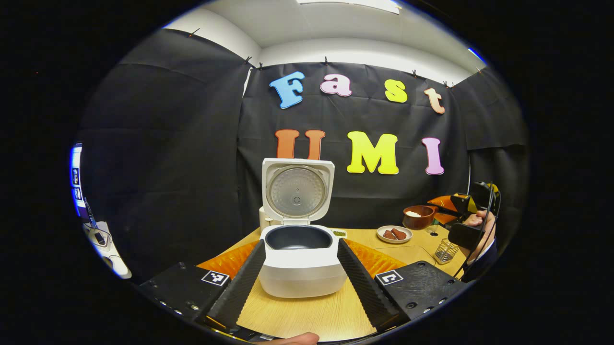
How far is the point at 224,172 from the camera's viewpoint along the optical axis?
0.832 meters

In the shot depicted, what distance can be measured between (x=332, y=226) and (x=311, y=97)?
977mm

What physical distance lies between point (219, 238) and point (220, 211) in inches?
8.03

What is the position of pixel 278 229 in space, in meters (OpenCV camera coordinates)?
(-0.088, 0.193, 0.445)

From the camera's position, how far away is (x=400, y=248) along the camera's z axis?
19.81 inches

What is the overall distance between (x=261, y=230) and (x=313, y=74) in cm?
119.8

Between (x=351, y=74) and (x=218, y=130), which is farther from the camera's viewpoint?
(x=351, y=74)

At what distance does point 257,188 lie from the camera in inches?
36.90

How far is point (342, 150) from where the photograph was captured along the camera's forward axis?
2.978 ft

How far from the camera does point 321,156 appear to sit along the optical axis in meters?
0.919

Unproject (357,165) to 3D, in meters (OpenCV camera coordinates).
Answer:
(0.312, -0.068, 0.896)

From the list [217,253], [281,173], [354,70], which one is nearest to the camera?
[281,173]

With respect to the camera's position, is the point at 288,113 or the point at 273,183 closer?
the point at 273,183

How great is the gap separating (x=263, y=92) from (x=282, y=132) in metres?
0.406

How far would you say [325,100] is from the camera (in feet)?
2.994

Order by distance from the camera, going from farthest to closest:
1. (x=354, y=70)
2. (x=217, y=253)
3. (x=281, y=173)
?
(x=354, y=70) > (x=217, y=253) > (x=281, y=173)

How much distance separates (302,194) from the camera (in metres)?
0.497

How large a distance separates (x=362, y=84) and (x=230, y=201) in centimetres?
129.2

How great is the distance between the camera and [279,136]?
0.937m

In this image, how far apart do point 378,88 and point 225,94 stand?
41.61 inches

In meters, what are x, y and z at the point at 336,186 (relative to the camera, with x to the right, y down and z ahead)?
(0.180, 0.077, 0.904)

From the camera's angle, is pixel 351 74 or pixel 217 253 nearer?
pixel 217 253

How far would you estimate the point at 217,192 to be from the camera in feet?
2.566
